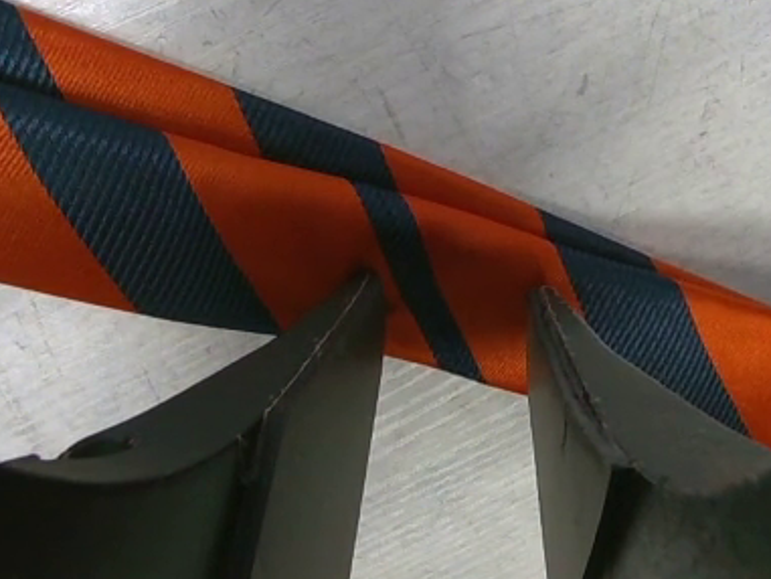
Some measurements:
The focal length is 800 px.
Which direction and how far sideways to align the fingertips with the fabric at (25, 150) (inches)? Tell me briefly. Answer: 2.5 inches left, roughly.
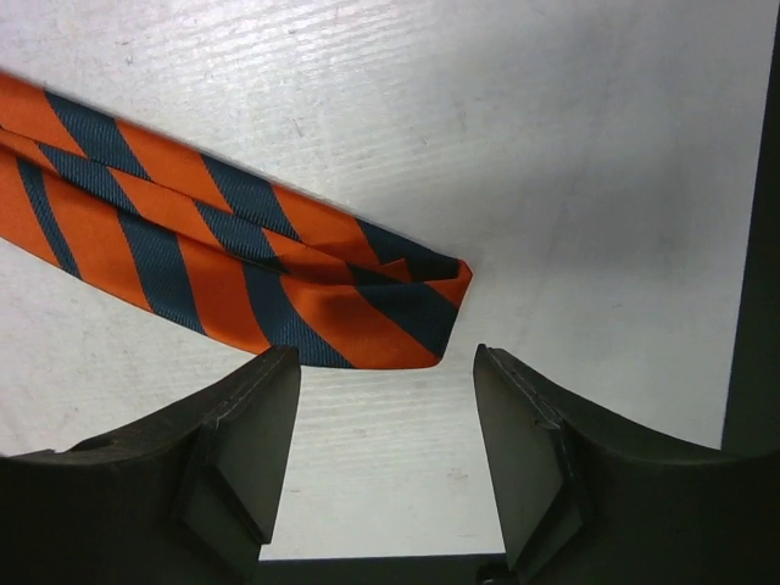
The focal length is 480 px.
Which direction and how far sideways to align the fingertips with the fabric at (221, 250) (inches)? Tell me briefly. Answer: 2.5 inches left, roughly.
